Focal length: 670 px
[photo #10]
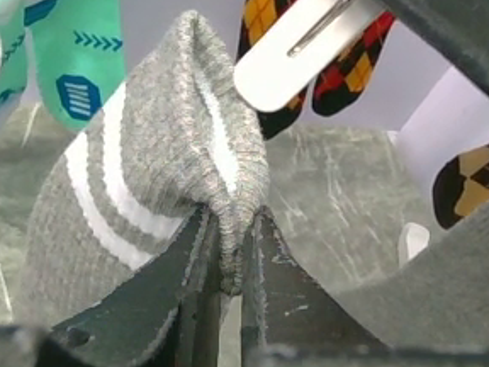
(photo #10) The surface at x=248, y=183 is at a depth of 14.2 cm.
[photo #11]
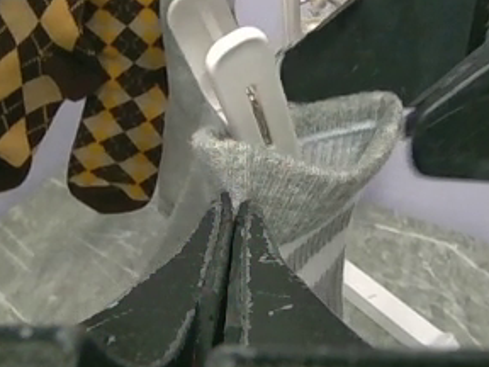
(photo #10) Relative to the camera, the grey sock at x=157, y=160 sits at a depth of 15.2 cm.
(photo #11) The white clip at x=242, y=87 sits 14.0 cm from the camera.
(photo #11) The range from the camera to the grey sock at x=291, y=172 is 14.6 cm.
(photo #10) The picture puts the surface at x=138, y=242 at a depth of 16.1 cm.
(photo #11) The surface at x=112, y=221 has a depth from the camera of 79.6 cm.
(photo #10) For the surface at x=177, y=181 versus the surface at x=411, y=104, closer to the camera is the surface at x=177, y=181.
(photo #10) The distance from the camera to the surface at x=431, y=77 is 87.5 cm.
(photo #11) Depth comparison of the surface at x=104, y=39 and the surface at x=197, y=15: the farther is the surface at x=104, y=39.
